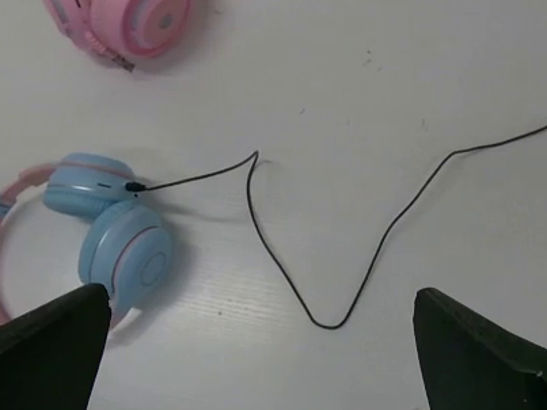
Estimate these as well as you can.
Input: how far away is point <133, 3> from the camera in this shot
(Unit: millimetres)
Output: That's 489 mm.
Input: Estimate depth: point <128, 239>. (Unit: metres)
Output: 0.444 m or so.
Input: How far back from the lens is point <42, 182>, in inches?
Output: About 21.2 in from the camera.
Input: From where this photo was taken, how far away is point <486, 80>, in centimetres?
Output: The camera is 50.8 cm from point <486, 80>.
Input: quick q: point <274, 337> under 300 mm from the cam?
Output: no
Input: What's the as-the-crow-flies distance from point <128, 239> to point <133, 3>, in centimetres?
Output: 21.6 cm or so.
